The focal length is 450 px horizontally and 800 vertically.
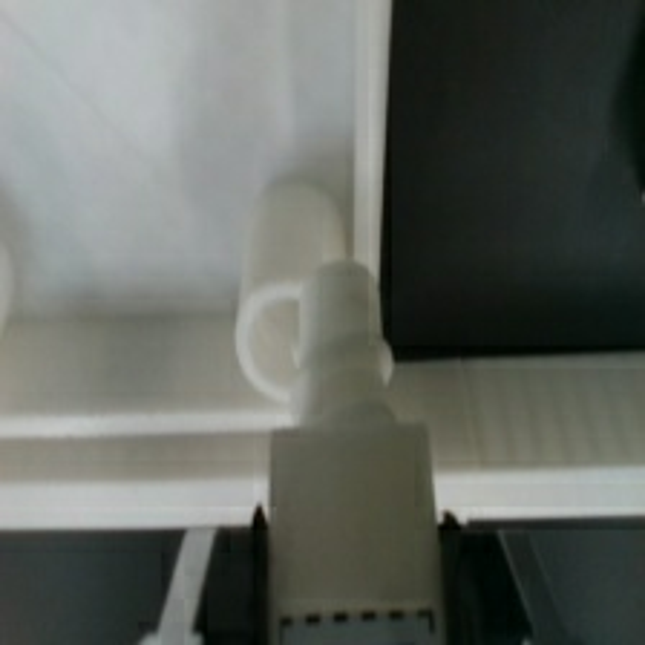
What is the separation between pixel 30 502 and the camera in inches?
6.69

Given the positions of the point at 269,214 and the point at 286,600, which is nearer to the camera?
the point at 286,600

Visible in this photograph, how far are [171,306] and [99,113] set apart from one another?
0.042 metres

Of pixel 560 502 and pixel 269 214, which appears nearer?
pixel 269 214

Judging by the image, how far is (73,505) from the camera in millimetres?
170

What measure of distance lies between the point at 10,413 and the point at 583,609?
31.2 cm

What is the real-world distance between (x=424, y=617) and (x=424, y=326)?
105 mm

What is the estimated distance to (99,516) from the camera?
0.173 metres

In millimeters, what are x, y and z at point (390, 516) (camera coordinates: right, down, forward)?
(11, 20, 80)

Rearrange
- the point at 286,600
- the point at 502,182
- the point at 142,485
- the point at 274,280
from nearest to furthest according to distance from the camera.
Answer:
the point at 286,600 < the point at 274,280 < the point at 502,182 < the point at 142,485

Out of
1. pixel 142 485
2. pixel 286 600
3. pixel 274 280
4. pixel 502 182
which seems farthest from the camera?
pixel 142 485

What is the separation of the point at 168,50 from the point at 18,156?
0.052 m

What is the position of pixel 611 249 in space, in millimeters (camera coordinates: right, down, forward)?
(99, -13, 159)

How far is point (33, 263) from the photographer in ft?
0.491

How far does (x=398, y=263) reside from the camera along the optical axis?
16.2cm

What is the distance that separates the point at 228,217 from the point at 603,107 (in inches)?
4.52

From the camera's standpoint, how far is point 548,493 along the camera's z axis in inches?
6.72

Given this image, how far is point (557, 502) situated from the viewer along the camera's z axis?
173 mm

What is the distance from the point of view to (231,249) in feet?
0.493

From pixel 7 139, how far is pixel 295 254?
87mm

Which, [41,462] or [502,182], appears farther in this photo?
[41,462]

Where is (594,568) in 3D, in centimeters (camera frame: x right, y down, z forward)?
(15.6, 8.3, 26.6)

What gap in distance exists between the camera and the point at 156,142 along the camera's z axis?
13.5 cm
